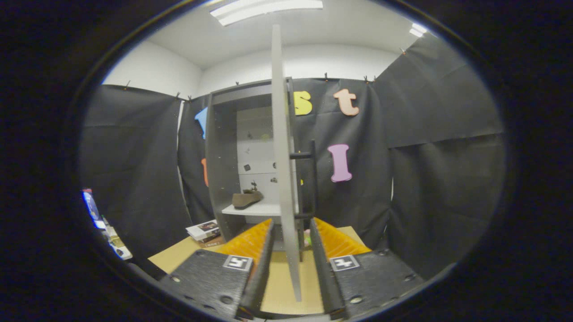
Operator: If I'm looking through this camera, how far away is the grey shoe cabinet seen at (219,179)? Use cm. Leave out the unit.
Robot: 63.0
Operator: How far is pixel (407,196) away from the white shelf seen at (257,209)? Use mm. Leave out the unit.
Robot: 987
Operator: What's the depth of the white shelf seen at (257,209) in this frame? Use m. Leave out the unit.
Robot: 0.650
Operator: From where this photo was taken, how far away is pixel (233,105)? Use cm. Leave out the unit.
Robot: 65.0
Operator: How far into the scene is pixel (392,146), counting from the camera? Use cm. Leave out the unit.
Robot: 91.5
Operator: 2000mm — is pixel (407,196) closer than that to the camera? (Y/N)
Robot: Y
